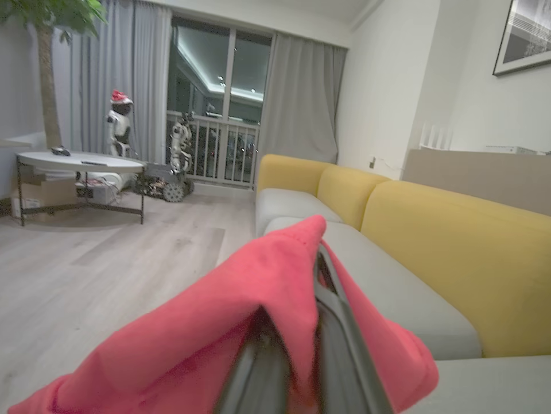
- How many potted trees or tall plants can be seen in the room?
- There is one tall plant in the room.
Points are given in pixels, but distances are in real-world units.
- what is distance between pixel (12,106) and pixel (135,284)
- 6.5 ft.
- What's the distance from my viewpoint to the round table located at (78,164)?
- 6.4 ft.
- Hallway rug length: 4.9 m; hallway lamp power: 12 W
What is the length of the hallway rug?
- The hallway rug is 4.9 m long.
- Tell me the distance between the camera and pixel (433,261).
- 3.5 ft.
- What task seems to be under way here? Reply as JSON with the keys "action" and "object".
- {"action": "holding or moving with a gripper", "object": "pinkish-red cloth"}
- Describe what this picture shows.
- A gripper holds a pinkish-red cloth in a living room with a yellow and grey sofa, a low table, a potted plant, and robots standing near a curtained glass door.
- how far away is the round table located at (78,164) from pixel (161,191)
- 4.0 ft.
